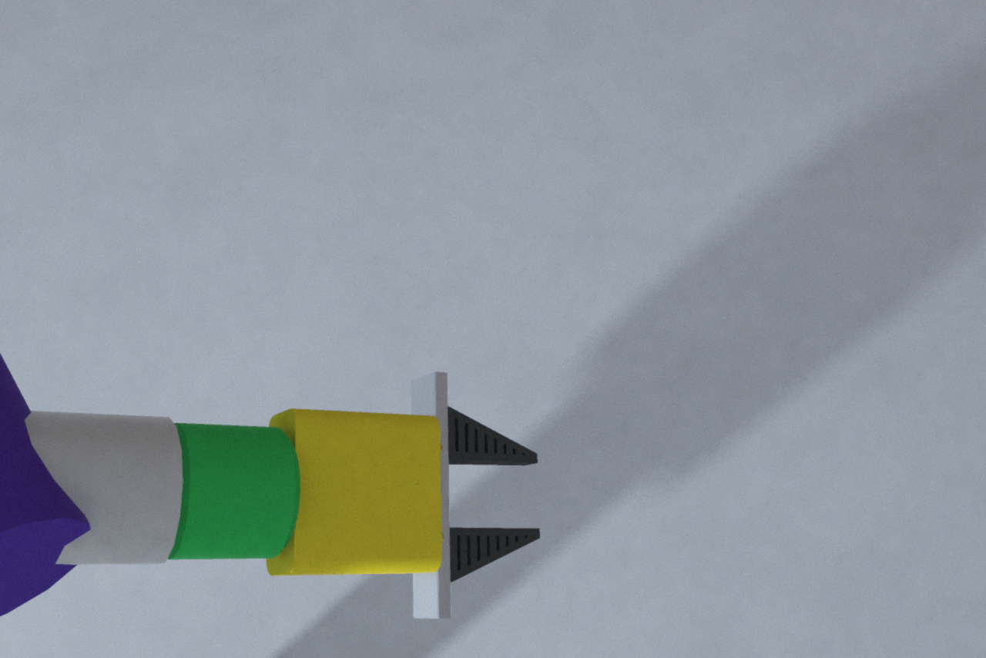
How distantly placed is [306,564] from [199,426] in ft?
0.20

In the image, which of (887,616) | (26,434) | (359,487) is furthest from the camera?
(887,616)

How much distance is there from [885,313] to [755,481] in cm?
15.4

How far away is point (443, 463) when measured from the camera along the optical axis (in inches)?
18.38

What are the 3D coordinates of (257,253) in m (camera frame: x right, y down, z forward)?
(-0.160, -0.051, 0.818)

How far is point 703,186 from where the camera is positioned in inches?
33.33

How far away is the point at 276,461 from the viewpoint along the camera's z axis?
1.386 feet

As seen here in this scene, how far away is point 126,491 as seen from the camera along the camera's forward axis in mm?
393

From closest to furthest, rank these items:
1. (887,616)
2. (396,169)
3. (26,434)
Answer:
(26,434)
(887,616)
(396,169)

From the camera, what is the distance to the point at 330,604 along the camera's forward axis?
72.2cm

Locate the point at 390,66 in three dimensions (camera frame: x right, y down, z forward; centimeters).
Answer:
(-7.5, -19.3, 88.4)

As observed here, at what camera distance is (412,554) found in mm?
448

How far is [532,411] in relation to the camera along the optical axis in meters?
0.78

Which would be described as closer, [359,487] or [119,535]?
[119,535]

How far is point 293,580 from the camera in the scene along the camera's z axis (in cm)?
72.7

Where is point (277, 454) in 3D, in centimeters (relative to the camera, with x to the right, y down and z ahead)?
(-7.6, 4.5, 42.4)

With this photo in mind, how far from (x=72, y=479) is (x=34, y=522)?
25mm

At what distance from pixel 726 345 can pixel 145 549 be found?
0.48 meters

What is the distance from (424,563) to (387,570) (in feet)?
0.05

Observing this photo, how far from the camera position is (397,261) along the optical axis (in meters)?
0.82

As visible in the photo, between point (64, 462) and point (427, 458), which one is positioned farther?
point (427, 458)

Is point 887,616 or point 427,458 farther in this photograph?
point 887,616

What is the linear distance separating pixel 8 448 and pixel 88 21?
0.61 m
